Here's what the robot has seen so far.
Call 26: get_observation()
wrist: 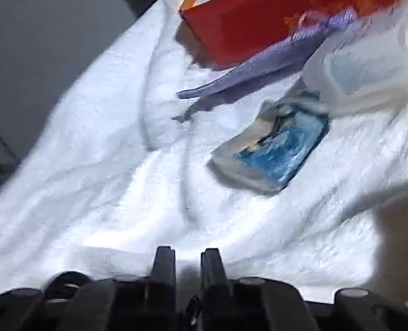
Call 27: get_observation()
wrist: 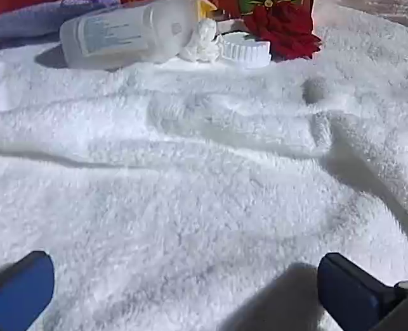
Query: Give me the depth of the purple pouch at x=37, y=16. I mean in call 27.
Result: It's roughly 14.2 inches from the lens.
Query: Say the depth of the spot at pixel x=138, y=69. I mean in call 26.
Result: The camera is 19.6 inches from the spot at pixel x=138, y=69.
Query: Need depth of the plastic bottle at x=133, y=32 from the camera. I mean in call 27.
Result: 12.1 inches or so.
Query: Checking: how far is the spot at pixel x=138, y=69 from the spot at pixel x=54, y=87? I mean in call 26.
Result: roughly 37.4 inches
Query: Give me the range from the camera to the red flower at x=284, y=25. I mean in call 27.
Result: Close to 13.7 inches.
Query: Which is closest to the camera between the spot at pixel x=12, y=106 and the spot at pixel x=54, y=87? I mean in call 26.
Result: That's the spot at pixel x=54, y=87.
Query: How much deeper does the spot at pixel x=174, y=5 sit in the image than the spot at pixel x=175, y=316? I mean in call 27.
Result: About 6.7 inches.
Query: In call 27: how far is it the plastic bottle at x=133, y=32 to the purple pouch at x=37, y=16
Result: About 4.3 inches, straight-line.
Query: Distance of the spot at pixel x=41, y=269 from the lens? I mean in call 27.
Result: Roughly 4.8 inches.
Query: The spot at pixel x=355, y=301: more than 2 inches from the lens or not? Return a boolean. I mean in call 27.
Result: true
